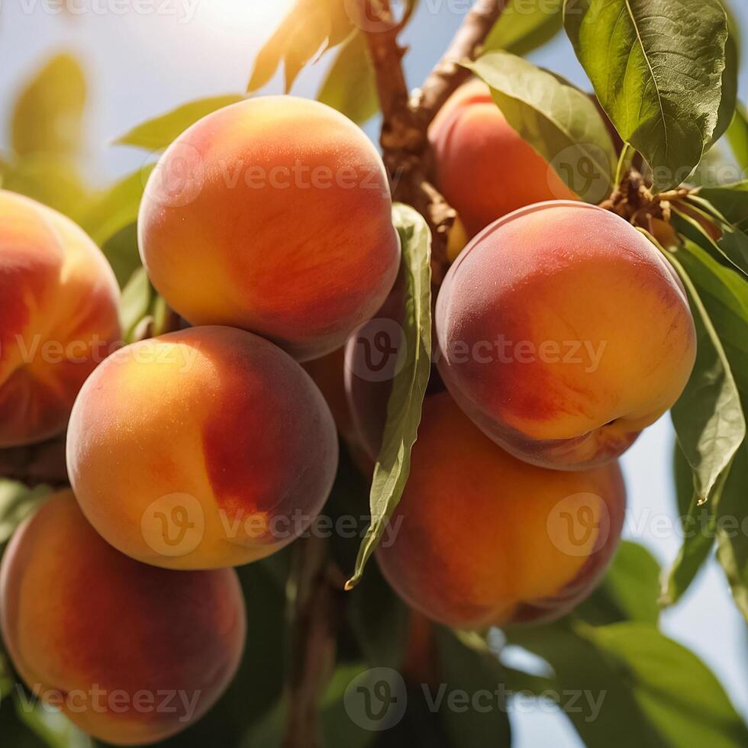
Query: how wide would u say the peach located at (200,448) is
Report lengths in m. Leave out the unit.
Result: 0.067
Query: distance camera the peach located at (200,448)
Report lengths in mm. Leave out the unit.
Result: 340
